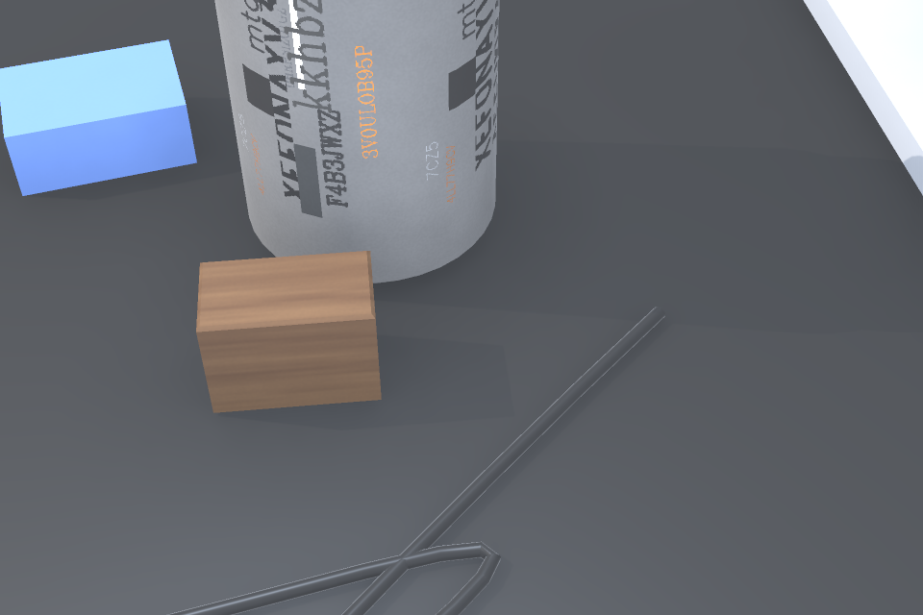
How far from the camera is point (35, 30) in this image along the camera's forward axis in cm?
44.1

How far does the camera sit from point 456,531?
0.299 meters

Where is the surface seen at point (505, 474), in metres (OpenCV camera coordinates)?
(0.010, 0.039, 0.310)

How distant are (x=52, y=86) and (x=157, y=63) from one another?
0.031 meters

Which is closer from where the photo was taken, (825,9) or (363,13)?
(363,13)

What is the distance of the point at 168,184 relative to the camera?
0.385 meters

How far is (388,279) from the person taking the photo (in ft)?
1.138

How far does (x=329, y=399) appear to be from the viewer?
32.3 cm

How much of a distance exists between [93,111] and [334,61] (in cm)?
10.8

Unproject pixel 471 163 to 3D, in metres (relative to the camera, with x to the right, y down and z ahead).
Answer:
(0.003, -0.037, 0.336)

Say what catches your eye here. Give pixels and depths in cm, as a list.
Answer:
- block (288,331): 30.5 cm

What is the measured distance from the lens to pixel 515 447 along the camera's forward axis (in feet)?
1.022

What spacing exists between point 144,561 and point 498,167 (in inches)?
6.30

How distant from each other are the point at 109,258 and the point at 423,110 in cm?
10.7

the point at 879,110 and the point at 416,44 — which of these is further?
the point at 879,110

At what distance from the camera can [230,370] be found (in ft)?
1.025

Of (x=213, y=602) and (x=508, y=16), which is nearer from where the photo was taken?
(x=213, y=602)

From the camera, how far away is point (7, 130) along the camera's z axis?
1.209 ft
